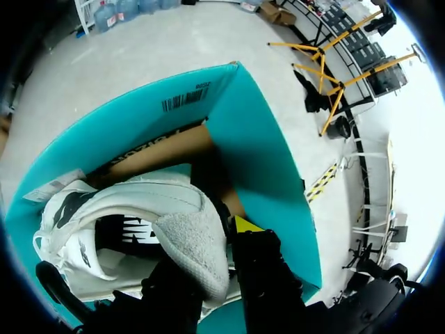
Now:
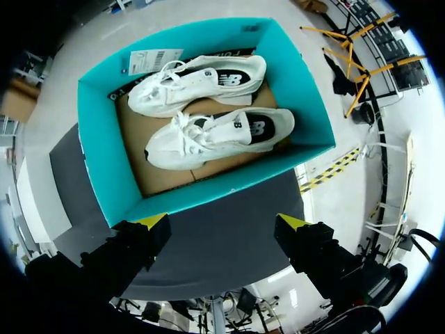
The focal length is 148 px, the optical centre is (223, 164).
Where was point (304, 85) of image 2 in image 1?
[294, 225]
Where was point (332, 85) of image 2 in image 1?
[304, 104]
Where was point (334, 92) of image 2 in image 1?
[307, 110]
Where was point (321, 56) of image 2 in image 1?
[291, 73]
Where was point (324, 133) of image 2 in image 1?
[309, 274]
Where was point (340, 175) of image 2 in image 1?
[320, 197]
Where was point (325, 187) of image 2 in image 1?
hidden
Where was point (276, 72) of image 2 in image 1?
[243, 175]
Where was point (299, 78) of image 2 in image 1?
[285, 212]
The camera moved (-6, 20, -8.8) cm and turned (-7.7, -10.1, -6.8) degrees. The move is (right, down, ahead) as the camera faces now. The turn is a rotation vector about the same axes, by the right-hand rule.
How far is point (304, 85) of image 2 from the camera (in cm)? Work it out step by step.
In image 1: (294, 225)
Lens distortion: too large to triangulate
Estimated depth ≈ 21.2 cm
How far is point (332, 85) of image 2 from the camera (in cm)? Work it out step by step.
In image 1: (304, 104)
Lens distortion: too large to triangulate
Estimated depth ≈ 118.3 cm
